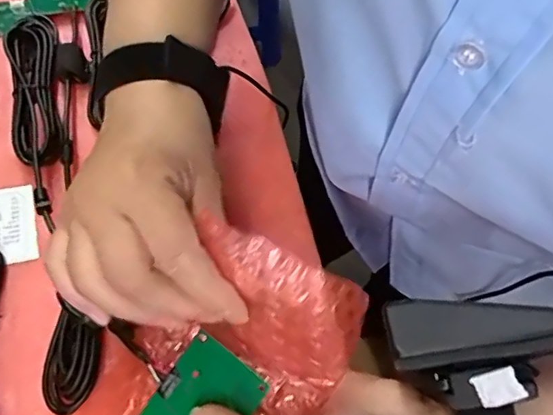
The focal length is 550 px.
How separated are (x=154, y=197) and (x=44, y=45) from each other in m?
0.293

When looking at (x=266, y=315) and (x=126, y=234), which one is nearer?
(x=126, y=234)

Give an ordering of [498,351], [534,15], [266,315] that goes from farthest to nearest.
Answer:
[266,315]
[498,351]
[534,15]

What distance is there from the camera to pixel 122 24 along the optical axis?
1.017 feet

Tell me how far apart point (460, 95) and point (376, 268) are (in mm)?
337

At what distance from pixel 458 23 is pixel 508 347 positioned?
12.7 cm

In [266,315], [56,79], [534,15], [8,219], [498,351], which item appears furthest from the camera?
[56,79]

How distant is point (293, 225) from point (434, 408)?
0.625 feet

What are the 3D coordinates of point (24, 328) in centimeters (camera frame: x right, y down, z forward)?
(-17.1, 8.2, 35.9)

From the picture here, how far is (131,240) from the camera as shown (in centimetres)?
23.1

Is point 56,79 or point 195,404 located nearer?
point 195,404

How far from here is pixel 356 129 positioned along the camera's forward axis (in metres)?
0.281

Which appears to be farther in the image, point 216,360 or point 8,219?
point 8,219

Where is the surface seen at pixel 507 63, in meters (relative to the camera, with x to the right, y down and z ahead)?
(0.076, -0.048, 0.188)

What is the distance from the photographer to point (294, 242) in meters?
0.405

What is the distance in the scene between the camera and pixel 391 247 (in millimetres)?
458

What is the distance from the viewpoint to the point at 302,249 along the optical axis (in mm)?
404

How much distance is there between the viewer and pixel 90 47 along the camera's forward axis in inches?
17.79

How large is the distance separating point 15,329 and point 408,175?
27.3 cm

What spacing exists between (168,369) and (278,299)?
0.075m

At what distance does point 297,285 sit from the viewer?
24.8cm

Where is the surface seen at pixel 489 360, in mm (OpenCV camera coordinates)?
(83, 60, 226)

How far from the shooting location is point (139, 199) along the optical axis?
0.748 feet
